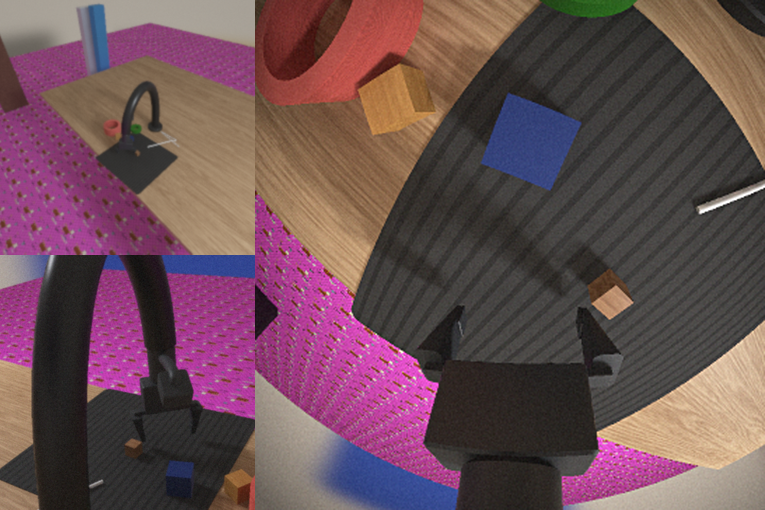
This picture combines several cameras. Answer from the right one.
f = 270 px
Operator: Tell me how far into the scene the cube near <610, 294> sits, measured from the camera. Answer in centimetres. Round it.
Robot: It's roughly 15 centimetres from the lens.
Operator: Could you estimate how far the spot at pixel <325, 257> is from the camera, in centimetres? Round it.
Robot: It's roughly 20 centimetres from the lens.
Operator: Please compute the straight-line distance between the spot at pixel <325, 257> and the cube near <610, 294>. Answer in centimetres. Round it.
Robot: I get 22 centimetres.
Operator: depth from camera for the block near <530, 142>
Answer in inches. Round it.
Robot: That's 4 inches.
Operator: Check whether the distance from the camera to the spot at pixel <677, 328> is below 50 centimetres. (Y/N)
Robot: Y.
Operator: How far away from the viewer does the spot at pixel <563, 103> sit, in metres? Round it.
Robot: Approximately 0.12 metres.
